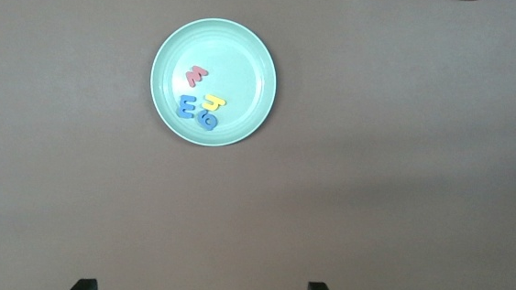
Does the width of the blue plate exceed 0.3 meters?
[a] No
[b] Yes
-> a
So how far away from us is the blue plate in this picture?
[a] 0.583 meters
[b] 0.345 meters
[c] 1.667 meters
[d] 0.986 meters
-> a
